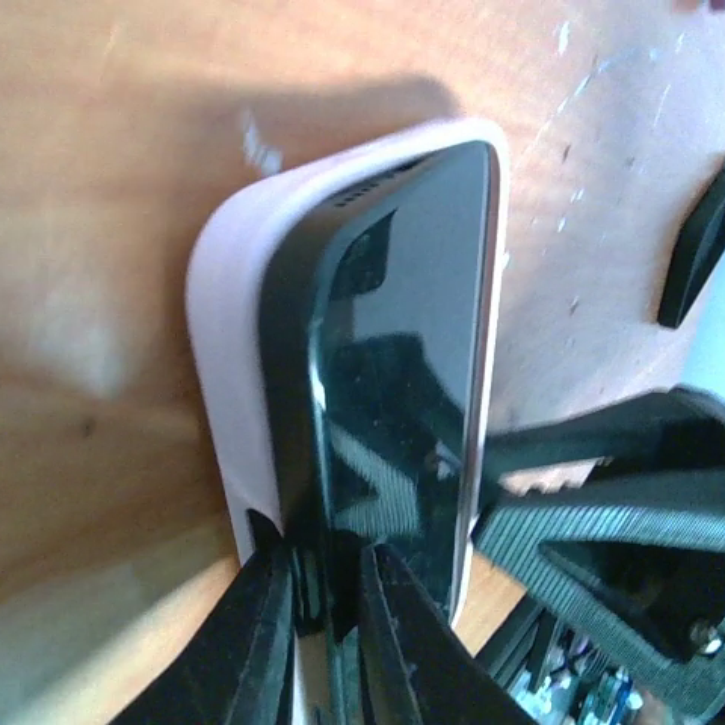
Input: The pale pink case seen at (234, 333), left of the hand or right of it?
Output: Left
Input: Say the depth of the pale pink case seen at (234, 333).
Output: ~74 mm
